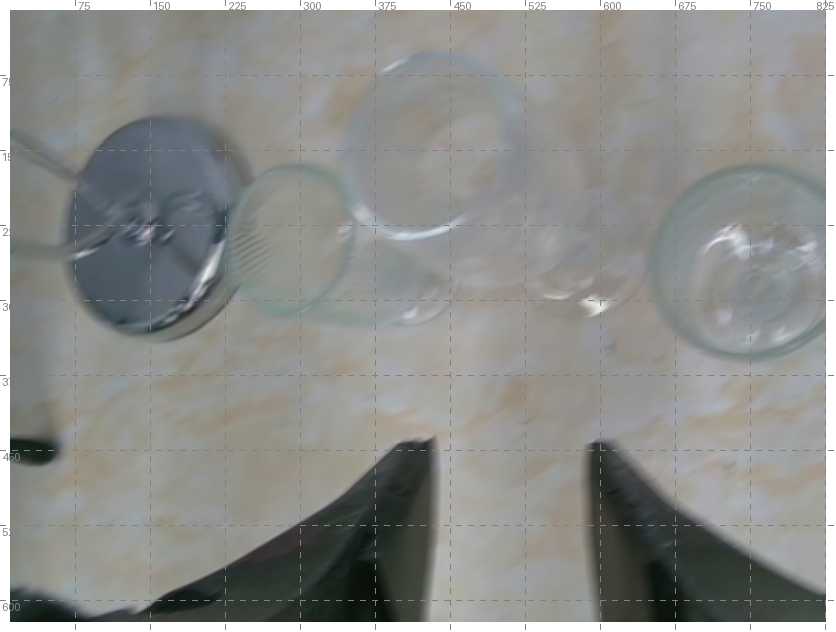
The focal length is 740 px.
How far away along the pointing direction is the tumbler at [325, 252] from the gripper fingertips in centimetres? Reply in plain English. The tumbler at [325, 252] lies ahead of the gripper tips, along the gripper axis, by 15.2 cm.
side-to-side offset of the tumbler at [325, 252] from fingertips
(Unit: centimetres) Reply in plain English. The arm's lateral step to align the jaws with the tumbler at [325, 252] is 8.0 cm to the left.
